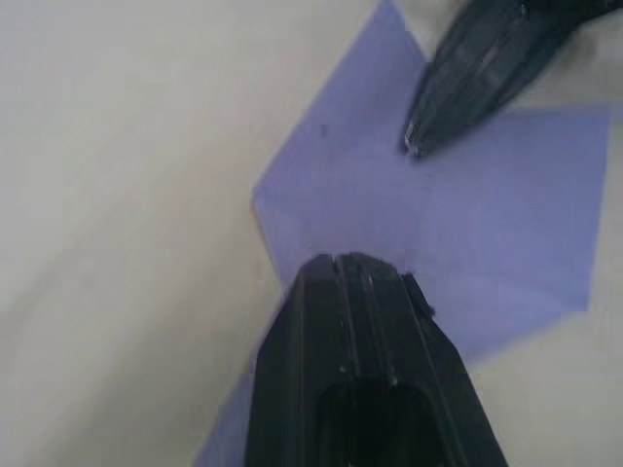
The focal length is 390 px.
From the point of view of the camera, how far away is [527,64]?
12.0 centimetres

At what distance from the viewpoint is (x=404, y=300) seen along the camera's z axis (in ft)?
0.23

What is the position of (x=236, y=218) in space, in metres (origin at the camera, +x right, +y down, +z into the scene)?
(-0.023, -0.004, 0.117)

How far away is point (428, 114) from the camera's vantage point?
0.395 feet

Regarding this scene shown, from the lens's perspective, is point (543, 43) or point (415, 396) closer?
point (415, 396)

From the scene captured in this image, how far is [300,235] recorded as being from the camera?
11.1 cm

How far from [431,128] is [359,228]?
0.04 meters

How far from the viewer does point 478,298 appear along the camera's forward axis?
0.354ft

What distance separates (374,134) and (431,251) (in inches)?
1.69

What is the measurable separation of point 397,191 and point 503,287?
0.137 ft

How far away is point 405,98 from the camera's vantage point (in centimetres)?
13.5

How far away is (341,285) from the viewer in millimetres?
72

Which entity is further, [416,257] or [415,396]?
[416,257]

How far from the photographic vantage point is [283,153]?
0.13m

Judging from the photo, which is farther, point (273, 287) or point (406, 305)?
point (273, 287)

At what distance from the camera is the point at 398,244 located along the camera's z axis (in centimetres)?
11.2

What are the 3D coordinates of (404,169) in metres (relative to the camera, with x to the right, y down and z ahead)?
(0.029, -0.020, 0.122)

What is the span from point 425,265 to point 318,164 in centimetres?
4.5

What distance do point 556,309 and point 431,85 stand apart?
3.04 inches

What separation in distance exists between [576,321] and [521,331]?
19mm

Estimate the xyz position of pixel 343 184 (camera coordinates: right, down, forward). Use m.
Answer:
(0.010, -0.015, 0.120)
